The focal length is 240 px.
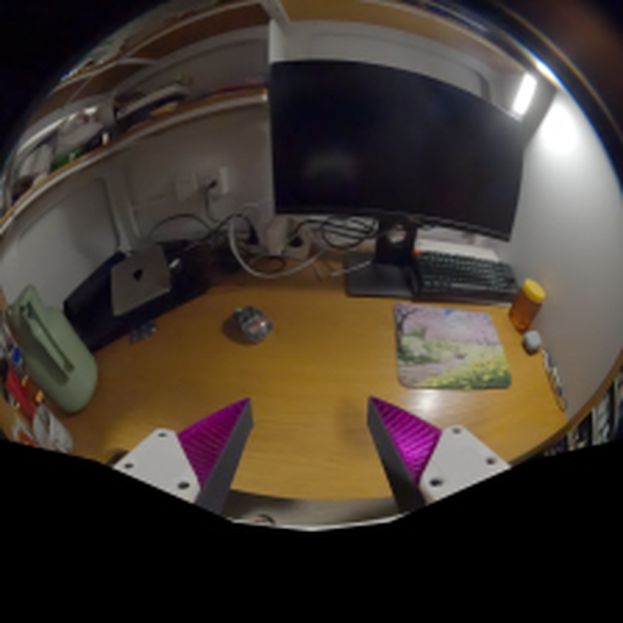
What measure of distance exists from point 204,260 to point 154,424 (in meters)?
0.509

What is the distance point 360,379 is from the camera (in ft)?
1.287

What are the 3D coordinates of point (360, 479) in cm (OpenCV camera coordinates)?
(6.6, 23.2, 26.9)

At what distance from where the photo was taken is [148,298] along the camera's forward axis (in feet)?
1.581

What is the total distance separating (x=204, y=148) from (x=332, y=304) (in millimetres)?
589

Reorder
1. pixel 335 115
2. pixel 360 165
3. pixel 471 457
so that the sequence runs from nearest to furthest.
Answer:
pixel 471 457, pixel 335 115, pixel 360 165

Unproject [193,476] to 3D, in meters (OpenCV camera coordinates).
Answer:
(-0.045, 0.064, 0.068)

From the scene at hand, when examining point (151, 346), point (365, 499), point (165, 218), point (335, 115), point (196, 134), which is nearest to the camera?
point (365, 499)

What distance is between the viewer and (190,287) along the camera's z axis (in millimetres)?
538

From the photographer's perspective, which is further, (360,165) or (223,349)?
(223,349)

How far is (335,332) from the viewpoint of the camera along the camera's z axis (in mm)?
470

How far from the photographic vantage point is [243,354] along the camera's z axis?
0.430 meters

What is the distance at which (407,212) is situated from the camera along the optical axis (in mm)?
424

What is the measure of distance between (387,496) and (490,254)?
2.445 feet

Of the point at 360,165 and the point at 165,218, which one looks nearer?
the point at 360,165

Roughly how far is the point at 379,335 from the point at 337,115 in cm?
42.1

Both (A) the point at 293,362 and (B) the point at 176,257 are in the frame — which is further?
(B) the point at 176,257

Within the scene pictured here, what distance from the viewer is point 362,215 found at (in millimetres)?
438

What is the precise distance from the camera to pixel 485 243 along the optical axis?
2.101 ft

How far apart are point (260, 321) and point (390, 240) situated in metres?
0.378

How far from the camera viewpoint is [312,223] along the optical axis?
2.238 ft

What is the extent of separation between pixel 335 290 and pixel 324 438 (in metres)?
0.339

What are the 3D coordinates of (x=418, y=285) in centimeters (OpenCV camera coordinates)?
(24.6, -5.9, 52.3)
